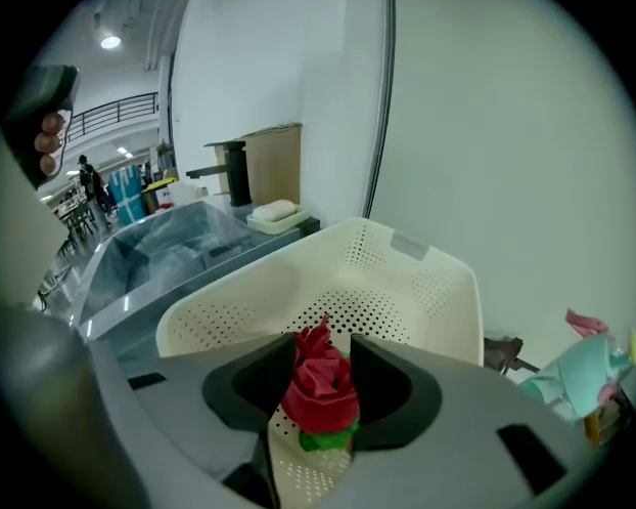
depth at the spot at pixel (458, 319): 167 mm
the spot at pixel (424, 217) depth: 396 mm
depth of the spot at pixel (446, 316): 210 mm
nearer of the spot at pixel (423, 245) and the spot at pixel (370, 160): the spot at pixel (423, 245)
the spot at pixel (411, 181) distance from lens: 377 mm
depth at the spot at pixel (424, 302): 278 mm
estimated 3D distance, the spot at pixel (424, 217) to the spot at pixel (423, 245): 205 mm
